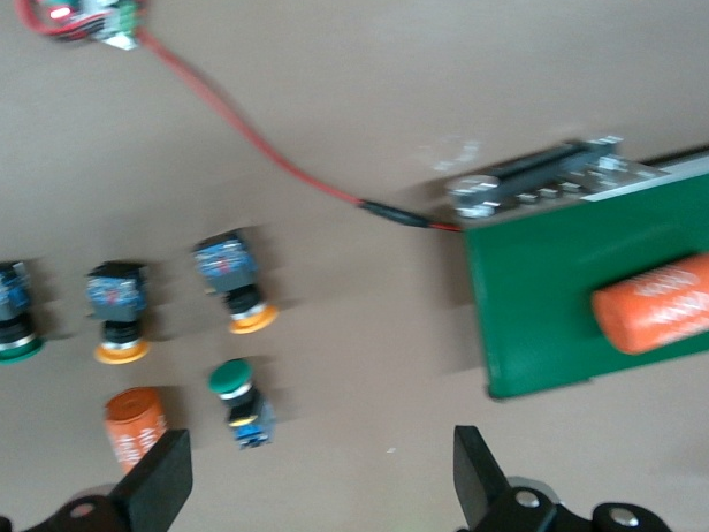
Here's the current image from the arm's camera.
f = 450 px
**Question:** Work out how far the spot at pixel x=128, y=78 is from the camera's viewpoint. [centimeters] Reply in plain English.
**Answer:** Relative to the camera, the spot at pixel x=128, y=78 sits at a depth of 30.6 centimeters.

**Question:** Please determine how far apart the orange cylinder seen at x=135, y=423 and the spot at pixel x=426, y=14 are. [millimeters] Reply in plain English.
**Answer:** The direct distance between the orange cylinder seen at x=135, y=423 and the spot at pixel x=426, y=14 works out to 396 millimeters.

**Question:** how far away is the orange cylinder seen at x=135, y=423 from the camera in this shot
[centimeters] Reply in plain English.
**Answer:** The orange cylinder seen at x=135, y=423 appears at a camera distance of 38.2 centimeters.

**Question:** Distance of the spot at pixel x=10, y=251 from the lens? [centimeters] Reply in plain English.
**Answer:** The camera sees the spot at pixel x=10, y=251 at a depth of 35.5 centimeters.

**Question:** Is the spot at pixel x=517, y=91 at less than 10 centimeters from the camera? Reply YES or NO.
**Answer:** NO

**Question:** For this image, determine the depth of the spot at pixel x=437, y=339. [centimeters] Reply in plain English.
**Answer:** From the viewpoint of this photo, the spot at pixel x=437, y=339 is 40.8 centimeters away.

